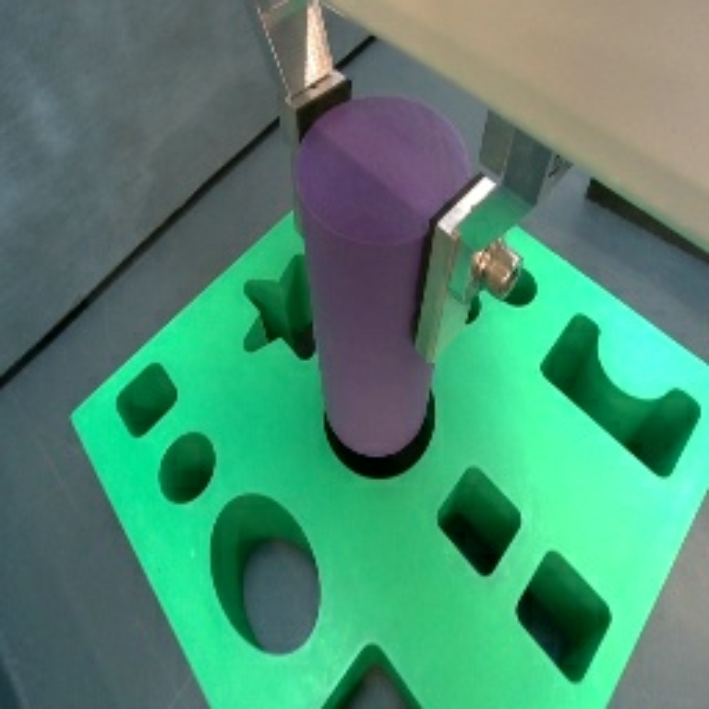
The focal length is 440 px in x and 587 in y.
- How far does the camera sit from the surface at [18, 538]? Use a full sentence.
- The distance between the lens and the surface at [18, 538] is 24.3cm.
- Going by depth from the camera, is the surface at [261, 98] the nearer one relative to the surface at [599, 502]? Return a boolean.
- False
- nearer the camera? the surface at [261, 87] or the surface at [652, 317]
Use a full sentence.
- In the comparison between the surface at [261, 87] and the surface at [652, 317], the closer to the camera is the surface at [652, 317].
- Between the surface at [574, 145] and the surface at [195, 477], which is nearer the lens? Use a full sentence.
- Of the surface at [195, 477] and the surface at [574, 145], the shallower in depth is the surface at [574, 145].
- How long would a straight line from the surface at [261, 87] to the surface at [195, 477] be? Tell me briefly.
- Straight-line distance, the surface at [261, 87] to the surface at [195, 477]: 27.1cm.
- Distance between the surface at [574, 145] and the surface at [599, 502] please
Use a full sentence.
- Between the surface at [574, 145] and the surface at [599, 502], the distance is 15.4cm.
